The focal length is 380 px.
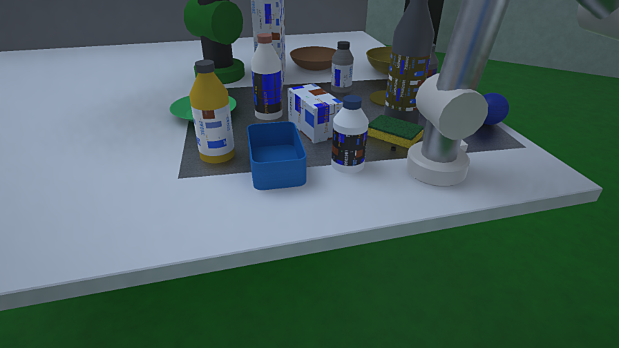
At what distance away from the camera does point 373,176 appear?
25.88 inches

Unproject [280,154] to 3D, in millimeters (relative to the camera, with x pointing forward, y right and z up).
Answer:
(709, -53, 36)

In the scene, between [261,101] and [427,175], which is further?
[261,101]

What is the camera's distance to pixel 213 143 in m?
0.67

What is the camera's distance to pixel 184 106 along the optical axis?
86.5 centimetres

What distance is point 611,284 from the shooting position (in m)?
1.46

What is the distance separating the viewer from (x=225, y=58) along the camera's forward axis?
3.301ft

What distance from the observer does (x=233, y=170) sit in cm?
66.9

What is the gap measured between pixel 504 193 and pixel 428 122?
0.17 m

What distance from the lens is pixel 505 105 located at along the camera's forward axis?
0.78m

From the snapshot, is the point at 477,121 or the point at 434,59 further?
the point at 434,59

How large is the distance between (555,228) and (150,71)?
1.76 meters

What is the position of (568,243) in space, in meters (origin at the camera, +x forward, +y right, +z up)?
(1.645, 1.106, -0.297)

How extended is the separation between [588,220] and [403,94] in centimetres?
153.6

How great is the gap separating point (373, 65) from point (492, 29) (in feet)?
1.85

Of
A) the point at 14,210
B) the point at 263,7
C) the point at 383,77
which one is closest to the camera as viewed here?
the point at 14,210

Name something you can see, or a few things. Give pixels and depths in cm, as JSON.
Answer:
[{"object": "bottle", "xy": [349, 137], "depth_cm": 62.4}, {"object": "box", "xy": [313, 111], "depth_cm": 71.5}, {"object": "sponge", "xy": [395, 130], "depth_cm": 74.5}, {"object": "bowl", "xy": [313, 56], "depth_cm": 117.6}]

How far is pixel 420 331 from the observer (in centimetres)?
128.9
